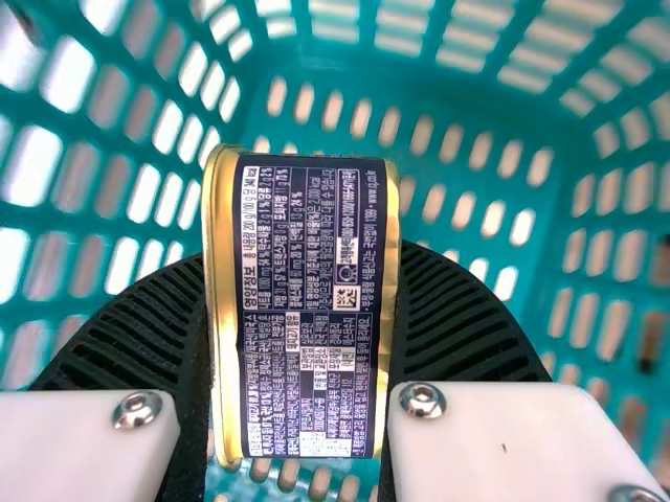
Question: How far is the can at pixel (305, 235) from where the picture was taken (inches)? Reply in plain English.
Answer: 3.9 inches or so.

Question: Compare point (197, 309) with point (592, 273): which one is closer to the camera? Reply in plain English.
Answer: It looks like point (197, 309) is nearer.

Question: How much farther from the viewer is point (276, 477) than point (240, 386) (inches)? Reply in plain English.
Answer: Point (276, 477) sits 5.7 inches further back.

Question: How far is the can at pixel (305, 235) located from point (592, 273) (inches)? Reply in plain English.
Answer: 6.8 inches

